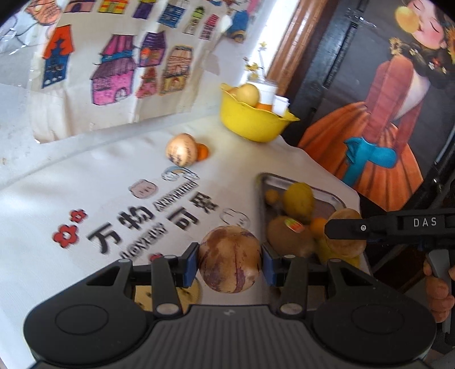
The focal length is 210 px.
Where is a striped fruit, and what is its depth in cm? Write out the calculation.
Pixel: (181, 149)
Opposite edges: (180, 133), (182, 166)
Size in the image = sqrt((182 - 180)**2 + (166 - 133)**2) = 33 px
True size ~ 5.3 cm
Depth = focal length * true size / size in the image = 210 * 5.3 / 33 = 33.7 cm
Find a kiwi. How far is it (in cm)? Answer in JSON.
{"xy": [287, 236], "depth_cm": 24.0}
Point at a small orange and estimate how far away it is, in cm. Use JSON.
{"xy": [202, 152], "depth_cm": 36.2}
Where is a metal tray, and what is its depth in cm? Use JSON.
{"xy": [333, 196], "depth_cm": 41.1}
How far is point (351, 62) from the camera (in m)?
0.579
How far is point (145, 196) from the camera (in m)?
0.262
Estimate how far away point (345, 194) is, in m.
0.507
